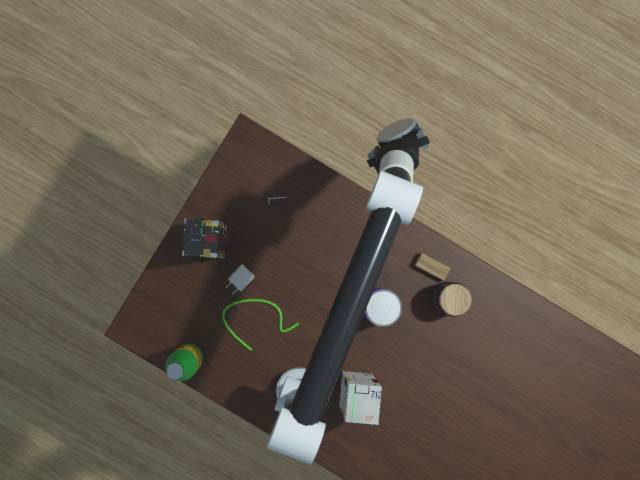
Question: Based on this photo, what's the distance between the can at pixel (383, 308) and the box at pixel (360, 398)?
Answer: 0.20 meters

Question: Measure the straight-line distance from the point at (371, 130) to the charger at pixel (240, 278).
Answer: 0.94 meters

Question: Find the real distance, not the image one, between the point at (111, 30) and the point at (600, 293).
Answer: 1.62 meters

